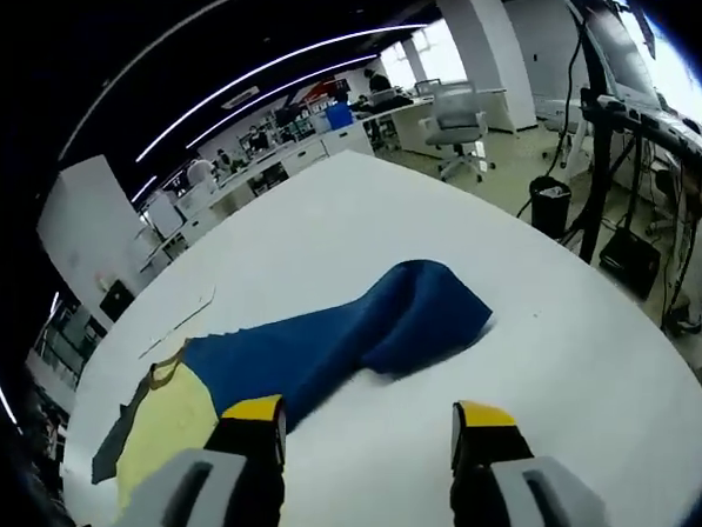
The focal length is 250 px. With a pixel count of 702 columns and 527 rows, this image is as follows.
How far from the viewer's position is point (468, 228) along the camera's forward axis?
26.9 cm

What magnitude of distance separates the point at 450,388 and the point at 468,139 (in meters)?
2.165

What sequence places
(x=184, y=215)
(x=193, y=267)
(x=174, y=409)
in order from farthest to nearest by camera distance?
1. (x=184, y=215)
2. (x=193, y=267)
3. (x=174, y=409)

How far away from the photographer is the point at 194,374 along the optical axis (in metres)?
0.262

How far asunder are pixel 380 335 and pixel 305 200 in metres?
0.488

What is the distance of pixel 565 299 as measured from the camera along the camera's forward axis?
5.87 inches

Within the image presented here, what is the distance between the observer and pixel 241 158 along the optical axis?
4519mm

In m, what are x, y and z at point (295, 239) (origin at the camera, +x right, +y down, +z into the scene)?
(-0.100, -0.045, 0.443)

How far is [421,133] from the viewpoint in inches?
100.63

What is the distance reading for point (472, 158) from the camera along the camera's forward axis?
2097 mm

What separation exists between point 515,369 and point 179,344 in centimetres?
48.3

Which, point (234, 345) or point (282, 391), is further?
point (234, 345)

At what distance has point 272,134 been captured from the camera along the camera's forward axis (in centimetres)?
492.3

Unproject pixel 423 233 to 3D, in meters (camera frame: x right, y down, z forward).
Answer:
(0.090, -0.038, 0.297)

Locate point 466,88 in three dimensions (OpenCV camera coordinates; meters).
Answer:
(1.044, -1.706, 1.745)

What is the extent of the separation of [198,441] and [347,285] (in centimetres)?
25.0

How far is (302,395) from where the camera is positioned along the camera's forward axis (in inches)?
7.22

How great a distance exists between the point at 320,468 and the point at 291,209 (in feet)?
1.837

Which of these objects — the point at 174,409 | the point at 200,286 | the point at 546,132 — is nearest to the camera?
the point at 174,409

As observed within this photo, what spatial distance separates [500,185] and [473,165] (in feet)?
1.344

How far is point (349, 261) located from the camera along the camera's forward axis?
1.033ft

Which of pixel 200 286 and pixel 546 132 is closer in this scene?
pixel 200 286

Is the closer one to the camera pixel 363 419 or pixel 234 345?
pixel 363 419
